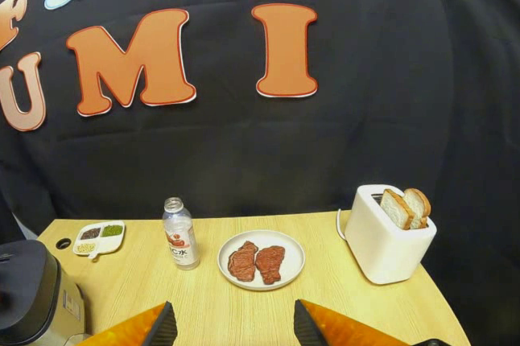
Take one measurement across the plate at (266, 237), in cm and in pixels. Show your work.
True span: about 20.4 cm
Edges: (217, 260), (304, 260)
Span in the image = 304 - 217 = 87 px
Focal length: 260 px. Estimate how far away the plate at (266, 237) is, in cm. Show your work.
Depth = focal length * true span / span in the image = 260 * 20.4 / 87 = 61.0 cm
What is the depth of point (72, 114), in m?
0.638
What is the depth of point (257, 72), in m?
0.586
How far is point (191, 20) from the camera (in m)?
0.514
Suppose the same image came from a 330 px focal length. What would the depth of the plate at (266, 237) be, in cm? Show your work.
Depth = focal length * true span / span in the image = 330 * 20.4 / 87 = 77.4 cm
